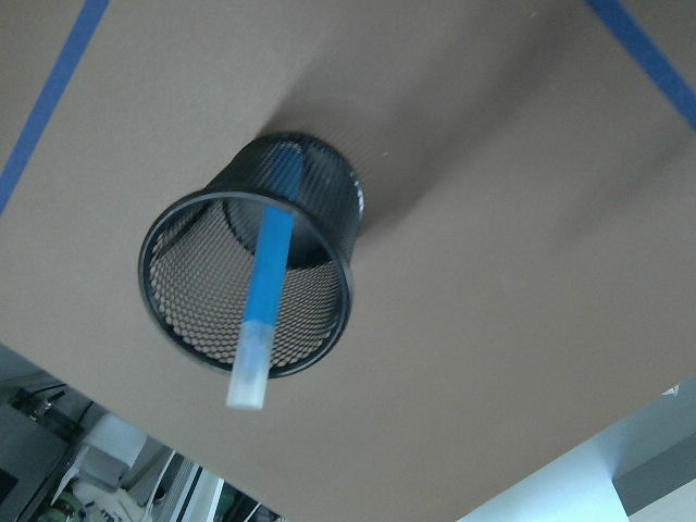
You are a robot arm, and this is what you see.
> What's nearer the camera in this picture, pixel (265,455) or pixel (532,114)? Tell me briefly.
Pixel (532,114).
> Tell me which of pixel (608,397) and pixel (240,276) is more distant from the lens. Answer in a sentence.
The more distant is pixel (608,397).
> Compute the depth of pixel (160,44) in camera coordinates. In inches, please. Tell me briefly.
Estimated at 10.6 inches.
> Looking at this photo, what's the depth of pixel (594,66)? In inches, please. Answer in a sentence.
Pixel (594,66) sits about 10.0 inches away.
> Guess how far pixel (524,230) is from the lens. In inches, please. Tell me briefly.
Depth: 11.7 inches.
